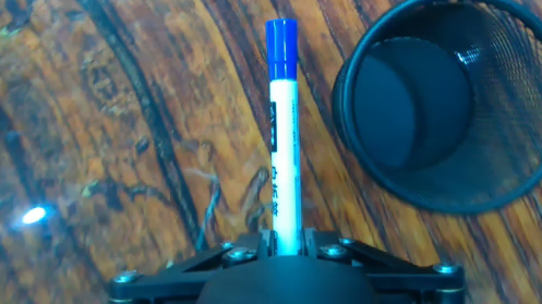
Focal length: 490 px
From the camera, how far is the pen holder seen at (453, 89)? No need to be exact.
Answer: Approx. 28 cm
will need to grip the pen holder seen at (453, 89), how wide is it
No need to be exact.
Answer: Approx. 9 cm
